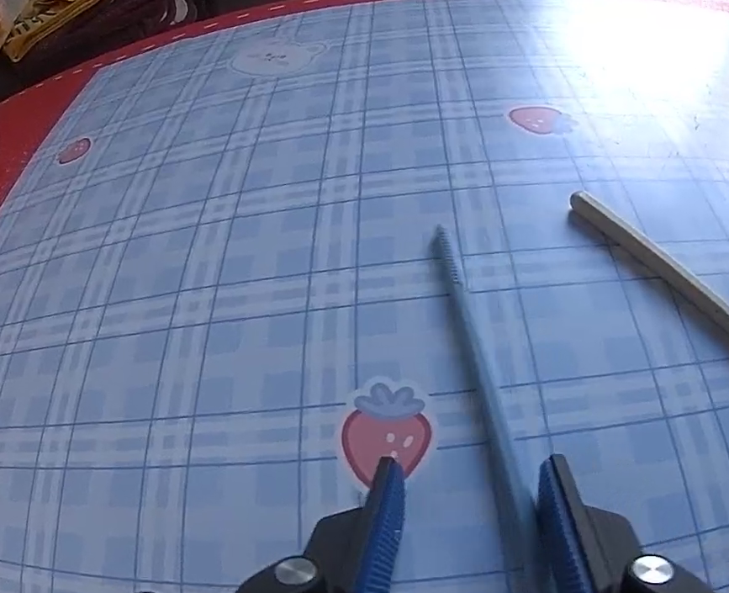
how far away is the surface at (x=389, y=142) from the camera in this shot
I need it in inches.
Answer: 8.6
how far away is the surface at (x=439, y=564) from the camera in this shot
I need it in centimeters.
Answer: 11.2
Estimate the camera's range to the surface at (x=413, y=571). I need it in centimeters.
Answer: 11.3
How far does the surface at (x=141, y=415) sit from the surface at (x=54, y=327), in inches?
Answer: 2.8
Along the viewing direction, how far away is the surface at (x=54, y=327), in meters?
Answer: 0.189
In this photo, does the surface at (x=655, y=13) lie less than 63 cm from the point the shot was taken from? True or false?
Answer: True
